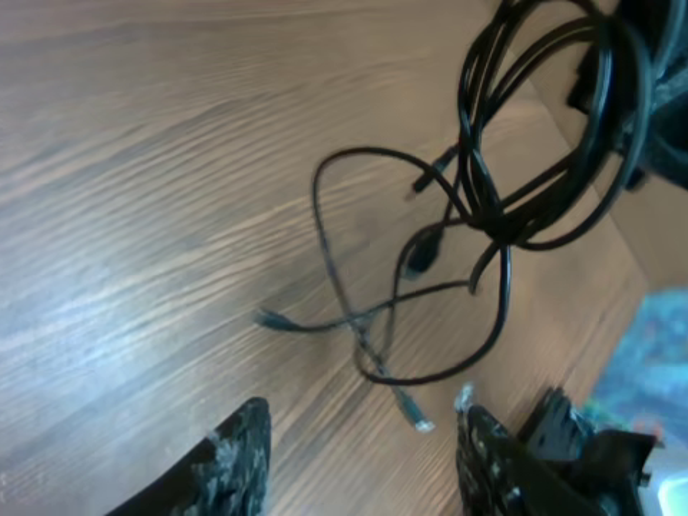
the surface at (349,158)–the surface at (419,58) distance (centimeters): 24
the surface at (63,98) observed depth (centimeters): 40
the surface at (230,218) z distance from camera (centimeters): 44
